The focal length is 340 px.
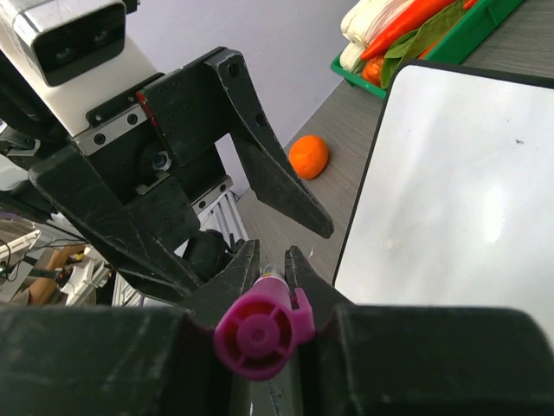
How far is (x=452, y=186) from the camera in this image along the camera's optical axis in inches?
10.46

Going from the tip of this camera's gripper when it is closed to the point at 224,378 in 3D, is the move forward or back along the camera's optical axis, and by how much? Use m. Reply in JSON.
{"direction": "back", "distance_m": 0.089}

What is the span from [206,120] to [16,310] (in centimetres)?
18.0

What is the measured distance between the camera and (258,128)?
199mm

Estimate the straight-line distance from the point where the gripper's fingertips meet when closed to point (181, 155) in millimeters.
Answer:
88

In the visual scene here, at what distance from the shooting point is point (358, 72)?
2.083 ft

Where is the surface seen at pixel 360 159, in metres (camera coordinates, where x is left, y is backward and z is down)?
(-0.142, -0.586, -0.084)

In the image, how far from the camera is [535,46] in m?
0.45

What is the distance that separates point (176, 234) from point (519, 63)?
1.631ft

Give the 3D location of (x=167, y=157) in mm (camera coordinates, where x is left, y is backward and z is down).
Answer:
(67, -204, -30)

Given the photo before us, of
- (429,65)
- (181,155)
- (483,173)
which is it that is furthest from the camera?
(429,65)

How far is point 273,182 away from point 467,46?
46.6 centimetres

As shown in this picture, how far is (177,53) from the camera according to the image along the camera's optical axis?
2.302ft

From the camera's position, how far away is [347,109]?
2.252ft

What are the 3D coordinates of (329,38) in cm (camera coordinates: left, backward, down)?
(-11.7, -77.1, -38.7)

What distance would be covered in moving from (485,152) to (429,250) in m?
0.09

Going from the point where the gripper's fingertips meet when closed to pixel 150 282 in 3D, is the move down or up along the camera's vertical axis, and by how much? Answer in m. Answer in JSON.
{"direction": "down", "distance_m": 0.028}

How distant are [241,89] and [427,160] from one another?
18.0 cm

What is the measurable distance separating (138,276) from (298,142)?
0.50 metres

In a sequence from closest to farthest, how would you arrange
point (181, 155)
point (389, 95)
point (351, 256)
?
point (181, 155), point (389, 95), point (351, 256)

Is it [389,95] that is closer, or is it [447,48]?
[389,95]

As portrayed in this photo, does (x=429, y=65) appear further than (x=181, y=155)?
Yes

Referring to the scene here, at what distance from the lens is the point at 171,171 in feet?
0.70

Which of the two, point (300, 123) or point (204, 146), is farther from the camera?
point (300, 123)

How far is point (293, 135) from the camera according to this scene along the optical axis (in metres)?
0.86

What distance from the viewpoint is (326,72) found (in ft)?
2.65

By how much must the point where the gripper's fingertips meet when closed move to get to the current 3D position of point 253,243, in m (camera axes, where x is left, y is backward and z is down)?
(0.007, 0.014, -0.004)
